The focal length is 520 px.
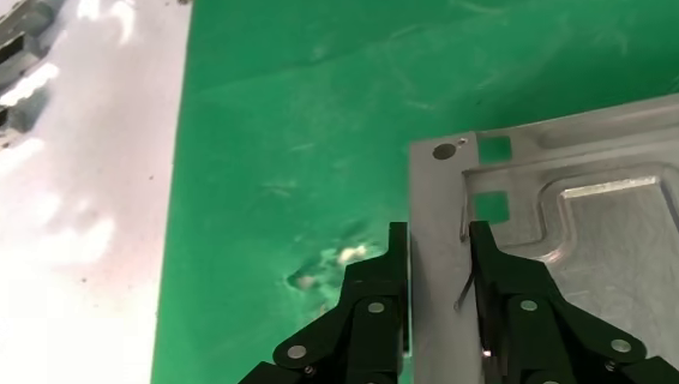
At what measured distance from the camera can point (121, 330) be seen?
17.03 inches

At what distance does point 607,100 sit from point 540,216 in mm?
62

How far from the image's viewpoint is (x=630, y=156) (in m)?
0.175

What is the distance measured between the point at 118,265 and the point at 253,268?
0.846ft

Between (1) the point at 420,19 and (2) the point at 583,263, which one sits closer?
(2) the point at 583,263

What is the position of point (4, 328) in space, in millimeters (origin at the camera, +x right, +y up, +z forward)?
(-302, -125, 504)

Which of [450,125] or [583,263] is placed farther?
[450,125]

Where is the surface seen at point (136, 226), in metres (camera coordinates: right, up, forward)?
(-0.171, -0.030, 0.468)

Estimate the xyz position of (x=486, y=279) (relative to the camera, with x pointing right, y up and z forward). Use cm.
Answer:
(3.7, -2.2, 12.6)

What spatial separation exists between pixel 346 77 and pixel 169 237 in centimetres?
12.2

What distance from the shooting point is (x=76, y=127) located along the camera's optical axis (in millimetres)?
556

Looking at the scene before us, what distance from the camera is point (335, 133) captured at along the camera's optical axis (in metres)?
0.256

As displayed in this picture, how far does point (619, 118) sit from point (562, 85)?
4.2cm

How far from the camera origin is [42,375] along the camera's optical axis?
460 millimetres

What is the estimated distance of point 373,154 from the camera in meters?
0.242

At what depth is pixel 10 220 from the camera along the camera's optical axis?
21.79 inches

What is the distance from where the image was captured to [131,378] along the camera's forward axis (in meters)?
0.411

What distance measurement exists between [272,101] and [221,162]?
0.042 metres

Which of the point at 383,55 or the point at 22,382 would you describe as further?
the point at 22,382

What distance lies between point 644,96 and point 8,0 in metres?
0.754

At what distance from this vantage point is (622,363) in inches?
3.68

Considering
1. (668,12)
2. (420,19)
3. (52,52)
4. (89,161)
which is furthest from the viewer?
(52,52)

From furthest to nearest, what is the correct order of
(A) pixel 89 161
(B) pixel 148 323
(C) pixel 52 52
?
(C) pixel 52 52 > (A) pixel 89 161 > (B) pixel 148 323
